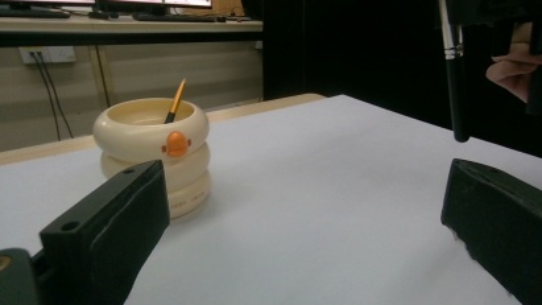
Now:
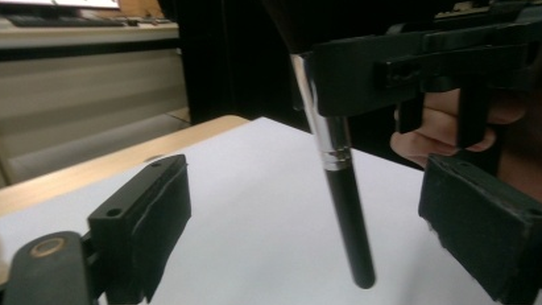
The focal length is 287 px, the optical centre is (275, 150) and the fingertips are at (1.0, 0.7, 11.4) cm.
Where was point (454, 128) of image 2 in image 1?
[528, 49]
